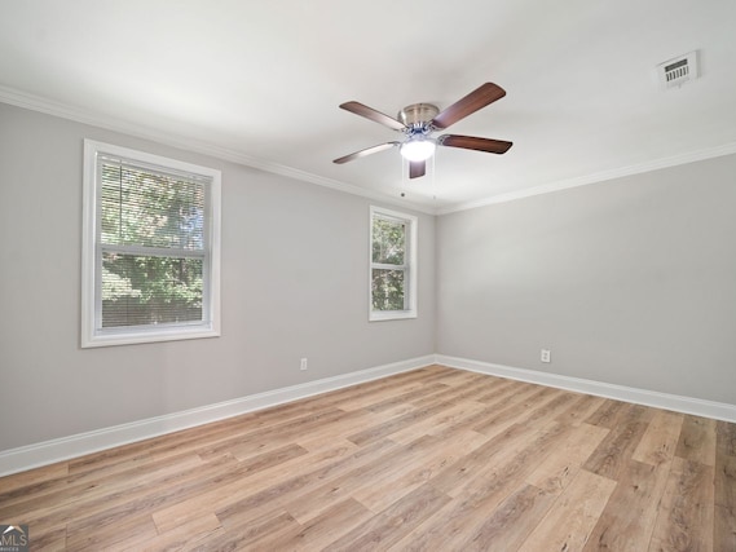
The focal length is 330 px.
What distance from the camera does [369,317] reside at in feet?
14.3

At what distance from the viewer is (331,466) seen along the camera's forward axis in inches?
87.2

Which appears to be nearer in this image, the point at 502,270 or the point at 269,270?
the point at 269,270

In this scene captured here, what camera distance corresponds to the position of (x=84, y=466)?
218 cm

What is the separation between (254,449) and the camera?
2.44 m

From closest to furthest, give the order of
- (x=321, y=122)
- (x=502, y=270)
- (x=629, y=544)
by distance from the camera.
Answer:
(x=629, y=544)
(x=321, y=122)
(x=502, y=270)

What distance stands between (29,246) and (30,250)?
0.03 metres

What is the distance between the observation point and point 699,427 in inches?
113

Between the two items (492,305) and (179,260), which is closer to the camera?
(179,260)

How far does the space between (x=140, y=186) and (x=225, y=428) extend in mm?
2115

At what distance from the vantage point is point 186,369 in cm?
280

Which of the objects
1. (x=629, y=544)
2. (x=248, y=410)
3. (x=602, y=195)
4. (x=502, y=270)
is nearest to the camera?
(x=629, y=544)

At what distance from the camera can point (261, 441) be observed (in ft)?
8.40

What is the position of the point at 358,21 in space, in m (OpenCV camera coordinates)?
(-0.05, -1.22, 1.60)

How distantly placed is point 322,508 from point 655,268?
12.3 feet

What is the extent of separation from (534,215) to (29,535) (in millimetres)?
5003

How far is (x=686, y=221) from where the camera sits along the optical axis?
3.24m

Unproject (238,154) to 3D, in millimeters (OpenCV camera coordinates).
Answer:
(-1221, -1142, 3105)

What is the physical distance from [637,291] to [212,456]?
13.7ft

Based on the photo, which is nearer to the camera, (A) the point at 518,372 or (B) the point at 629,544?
(B) the point at 629,544

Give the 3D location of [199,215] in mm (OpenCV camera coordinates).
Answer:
(-1522, -549, 2975)

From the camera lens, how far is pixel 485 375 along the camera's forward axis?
4539 mm

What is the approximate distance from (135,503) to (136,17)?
8.21 ft
